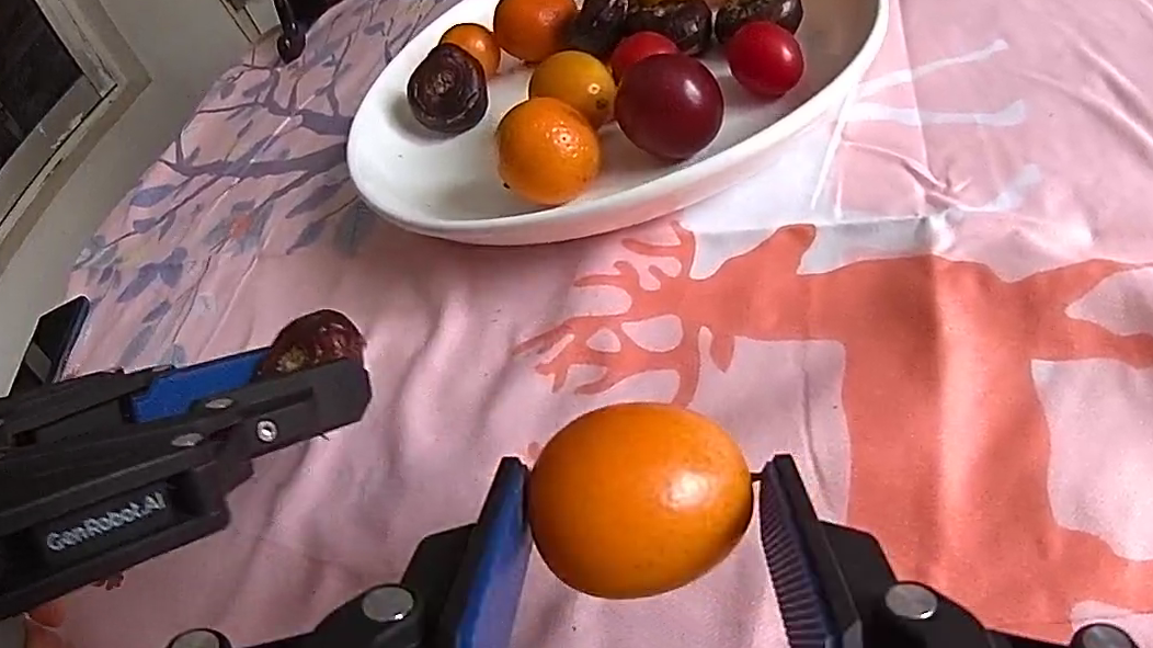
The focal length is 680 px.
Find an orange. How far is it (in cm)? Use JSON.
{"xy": [641, 514], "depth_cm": 10.4}
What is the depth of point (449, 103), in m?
0.301
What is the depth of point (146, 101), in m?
1.079
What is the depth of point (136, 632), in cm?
18.4
